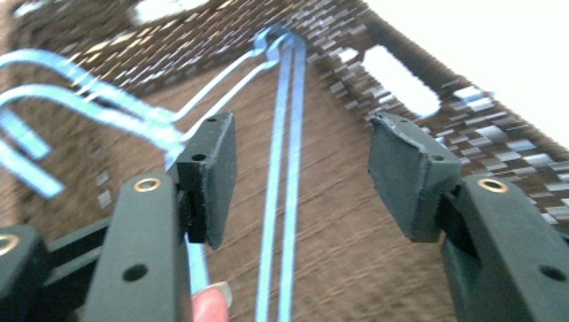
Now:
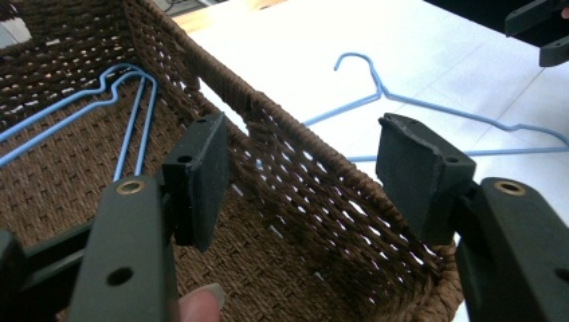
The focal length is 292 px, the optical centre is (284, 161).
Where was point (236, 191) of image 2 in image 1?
hidden
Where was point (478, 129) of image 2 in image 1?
out of view
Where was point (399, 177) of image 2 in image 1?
on the gripper
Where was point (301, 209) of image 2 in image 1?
hidden
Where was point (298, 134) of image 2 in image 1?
[523, 121]
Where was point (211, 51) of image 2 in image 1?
hidden
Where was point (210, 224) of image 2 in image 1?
on the gripper
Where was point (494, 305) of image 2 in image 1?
on the gripper
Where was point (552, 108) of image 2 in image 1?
out of view
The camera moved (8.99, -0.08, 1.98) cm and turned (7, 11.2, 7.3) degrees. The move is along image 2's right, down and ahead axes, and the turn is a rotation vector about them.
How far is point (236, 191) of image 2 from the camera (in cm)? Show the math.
In image 1: hidden, so can't triangulate
Estimated depth ≈ 26.7 cm
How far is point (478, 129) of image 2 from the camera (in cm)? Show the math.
In image 1: out of view, so can't triangulate
Estimated depth ≈ 34.8 cm
